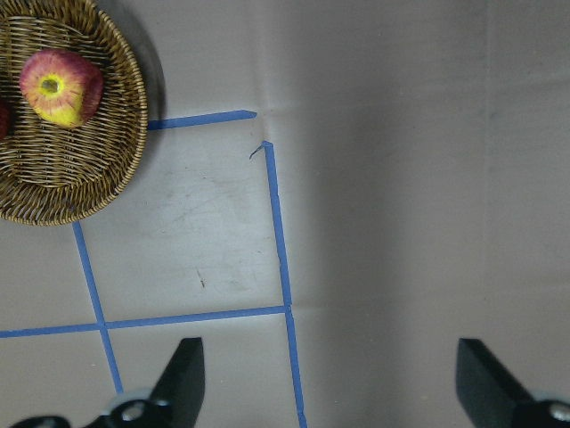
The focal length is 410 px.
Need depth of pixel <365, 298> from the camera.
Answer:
around 502 millimeters
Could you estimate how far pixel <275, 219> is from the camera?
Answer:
around 479 millimeters
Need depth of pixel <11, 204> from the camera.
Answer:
around 456 millimeters
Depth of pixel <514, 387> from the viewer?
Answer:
around 112 millimeters
